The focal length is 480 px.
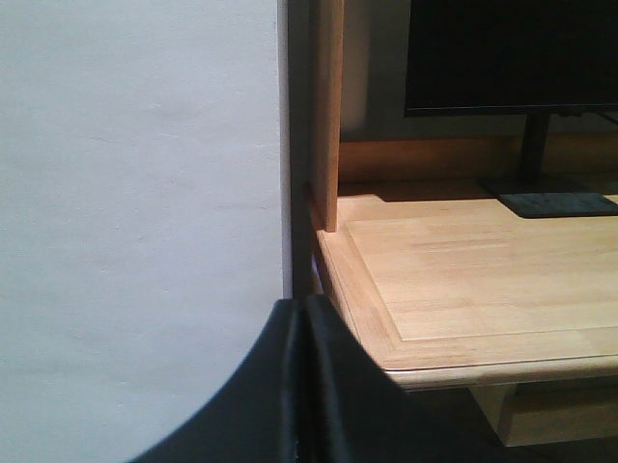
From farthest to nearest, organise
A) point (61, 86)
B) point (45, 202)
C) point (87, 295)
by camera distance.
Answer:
point (87, 295) > point (45, 202) > point (61, 86)

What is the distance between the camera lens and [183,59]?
0.606 m

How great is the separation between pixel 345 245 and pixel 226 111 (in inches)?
9.71

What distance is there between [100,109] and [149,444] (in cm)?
57.2

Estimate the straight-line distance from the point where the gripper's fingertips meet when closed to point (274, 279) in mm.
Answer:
620

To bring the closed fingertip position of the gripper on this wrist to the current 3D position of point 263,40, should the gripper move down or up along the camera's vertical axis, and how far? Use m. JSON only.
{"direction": "up", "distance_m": 0.245}

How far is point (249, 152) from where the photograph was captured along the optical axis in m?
0.658

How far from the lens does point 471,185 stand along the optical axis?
89.6 centimetres

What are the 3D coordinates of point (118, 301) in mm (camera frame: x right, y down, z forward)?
(-273, 138, 727)

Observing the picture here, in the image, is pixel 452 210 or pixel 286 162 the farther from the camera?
pixel 452 210

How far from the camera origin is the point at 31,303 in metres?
0.717

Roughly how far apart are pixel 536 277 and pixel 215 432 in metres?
0.595

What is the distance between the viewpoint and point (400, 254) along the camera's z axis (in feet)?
2.106

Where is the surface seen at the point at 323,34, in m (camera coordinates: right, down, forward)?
(0.034, -0.250, 0.678)

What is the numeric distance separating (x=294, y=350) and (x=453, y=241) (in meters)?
0.622

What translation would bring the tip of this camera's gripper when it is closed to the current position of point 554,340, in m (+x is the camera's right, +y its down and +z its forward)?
(0.232, 0.087, 0.316)

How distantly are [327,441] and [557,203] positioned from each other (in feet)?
2.739

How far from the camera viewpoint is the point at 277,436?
2.50 inches

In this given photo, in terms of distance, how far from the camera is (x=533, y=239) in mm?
675

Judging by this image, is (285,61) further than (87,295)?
No

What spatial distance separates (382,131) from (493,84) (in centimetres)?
24.1

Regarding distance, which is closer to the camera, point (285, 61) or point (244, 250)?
point (285, 61)

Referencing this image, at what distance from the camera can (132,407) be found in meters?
0.798

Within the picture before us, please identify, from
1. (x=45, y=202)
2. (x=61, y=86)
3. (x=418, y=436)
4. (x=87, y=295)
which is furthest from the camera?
(x=87, y=295)

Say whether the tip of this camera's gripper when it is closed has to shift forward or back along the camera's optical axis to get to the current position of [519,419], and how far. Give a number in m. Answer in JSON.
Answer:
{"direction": "forward", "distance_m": 0.353}

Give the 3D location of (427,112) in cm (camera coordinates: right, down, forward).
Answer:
(19.4, -14.8, 72.2)

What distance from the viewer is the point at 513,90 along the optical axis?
72.4cm
